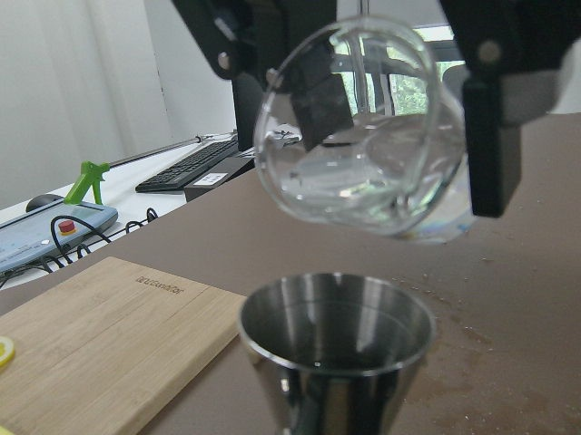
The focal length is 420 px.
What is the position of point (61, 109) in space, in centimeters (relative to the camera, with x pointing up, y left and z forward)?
(64.2, 132.9, 243.9)

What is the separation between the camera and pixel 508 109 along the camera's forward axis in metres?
0.093

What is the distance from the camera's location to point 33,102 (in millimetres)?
2310

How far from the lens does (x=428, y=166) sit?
0.107m

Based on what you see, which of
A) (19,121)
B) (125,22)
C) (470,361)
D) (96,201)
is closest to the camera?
(470,361)

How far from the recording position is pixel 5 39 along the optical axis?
2.160 m

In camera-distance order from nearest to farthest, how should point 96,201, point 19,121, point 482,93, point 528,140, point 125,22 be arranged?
point 482,93
point 528,140
point 96,201
point 125,22
point 19,121

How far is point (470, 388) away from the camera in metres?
0.323

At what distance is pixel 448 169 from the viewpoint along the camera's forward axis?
108 mm

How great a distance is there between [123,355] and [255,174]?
539 millimetres

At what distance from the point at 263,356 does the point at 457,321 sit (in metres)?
0.333

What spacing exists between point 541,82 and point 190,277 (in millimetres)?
471

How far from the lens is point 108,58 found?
2.240 meters

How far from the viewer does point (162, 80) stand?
2193mm

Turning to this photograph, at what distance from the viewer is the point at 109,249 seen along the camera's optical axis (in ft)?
1.978

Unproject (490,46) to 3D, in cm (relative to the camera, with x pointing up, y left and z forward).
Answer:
(3.5, -4.1, 8.6)

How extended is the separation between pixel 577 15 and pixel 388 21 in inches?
1.47

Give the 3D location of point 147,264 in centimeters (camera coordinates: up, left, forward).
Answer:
(-5.8, 18.8, 55.4)

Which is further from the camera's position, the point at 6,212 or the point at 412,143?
the point at 6,212

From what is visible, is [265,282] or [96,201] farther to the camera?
[96,201]

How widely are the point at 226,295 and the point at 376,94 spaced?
361 millimetres

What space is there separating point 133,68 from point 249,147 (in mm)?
1600

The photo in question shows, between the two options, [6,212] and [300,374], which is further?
[6,212]
